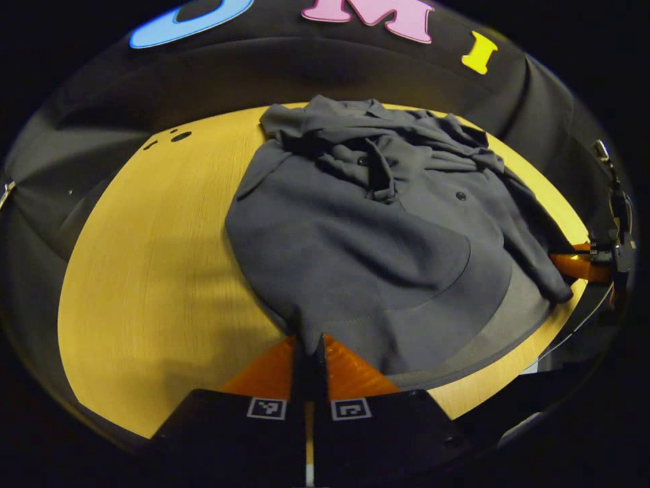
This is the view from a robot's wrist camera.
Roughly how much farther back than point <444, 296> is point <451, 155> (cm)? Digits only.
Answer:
10.0
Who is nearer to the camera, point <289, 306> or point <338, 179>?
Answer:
point <289, 306>
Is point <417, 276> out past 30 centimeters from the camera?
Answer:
No.
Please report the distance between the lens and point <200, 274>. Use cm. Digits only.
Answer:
16.7
